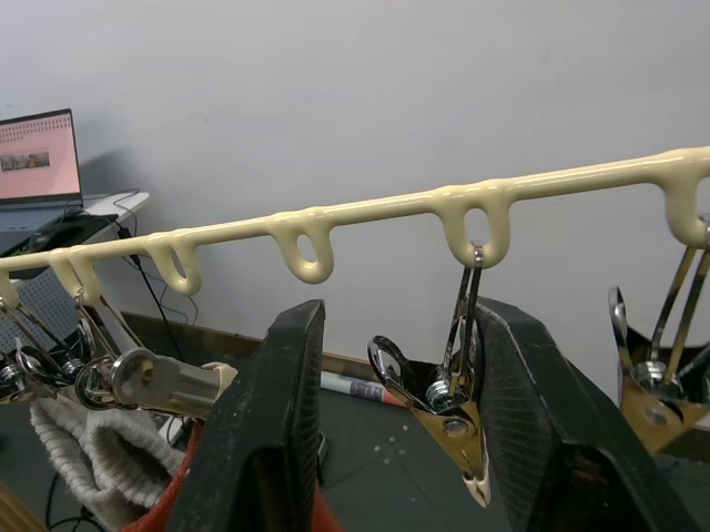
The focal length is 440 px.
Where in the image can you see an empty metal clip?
(444, 399)

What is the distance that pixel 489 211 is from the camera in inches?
4.17

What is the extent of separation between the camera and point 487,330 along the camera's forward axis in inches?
3.52

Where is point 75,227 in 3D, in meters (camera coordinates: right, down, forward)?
(-0.624, -0.080, 0.961)

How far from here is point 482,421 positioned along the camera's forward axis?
9.6 cm

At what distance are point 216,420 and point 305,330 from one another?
2.3cm

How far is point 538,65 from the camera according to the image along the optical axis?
0.714 meters

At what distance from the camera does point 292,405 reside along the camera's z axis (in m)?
0.064

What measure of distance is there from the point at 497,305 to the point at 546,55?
0.762 metres

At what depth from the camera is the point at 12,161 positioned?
110.0cm

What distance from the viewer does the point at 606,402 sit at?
0.064 m

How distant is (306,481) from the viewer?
6.7 centimetres

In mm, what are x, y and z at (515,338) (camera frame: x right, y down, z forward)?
(29, 13, 76)
